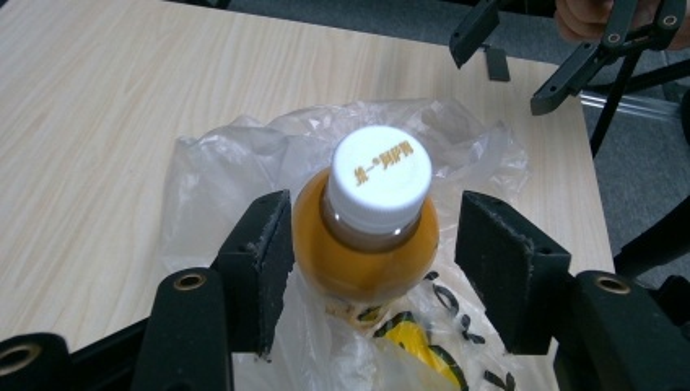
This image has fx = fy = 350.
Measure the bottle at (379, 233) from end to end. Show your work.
True size ~ 5.5 cm
Endpoints: (319, 173), (423, 276)
Size in the image = sqrt((423 - 319)**2 + (276 - 173)**2) = 146 px
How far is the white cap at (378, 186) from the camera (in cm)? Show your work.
True size ~ 3.2 cm
Endpoints: (370, 231), (389, 127)
Size in the image = sqrt((389 - 370)**2 + (231 - 127)**2) = 106 px
Depth = focal length * true size / size in the image = 350 * 3.2 / 106 = 10.6 cm
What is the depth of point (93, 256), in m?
0.251
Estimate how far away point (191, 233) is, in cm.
18.0
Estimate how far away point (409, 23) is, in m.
1.328
